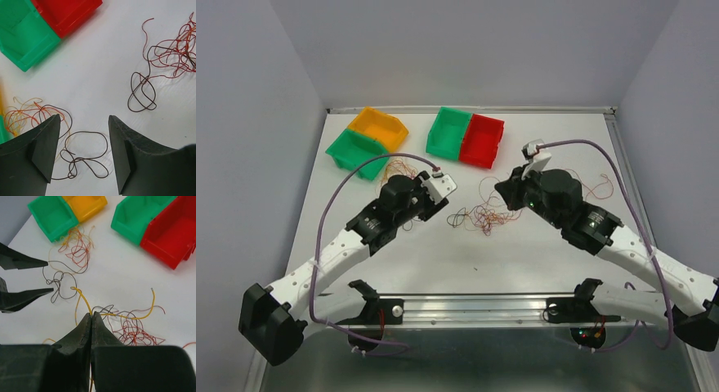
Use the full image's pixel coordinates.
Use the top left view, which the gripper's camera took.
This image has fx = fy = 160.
the spot at pixel (x=111, y=130) distance from viewpoint: 0.12 m.
viewer distance to the spot at pixel (x=118, y=114): 0.31 m.
the spot at pixel (x=100, y=144) distance from lens: 0.31 m.
measured depth of the spot at pixel (x=67, y=164): 0.33 m.
estimated 3D distance, the spot at pixel (x=100, y=144) to the spot at pixel (x=118, y=114): 0.07 m.
camera-nearest of the spot at pixel (x=150, y=133) and the spot at pixel (x=21, y=169): The spot at pixel (x=21, y=169).
the spot at pixel (x=30, y=159) distance from lens: 0.07 m.
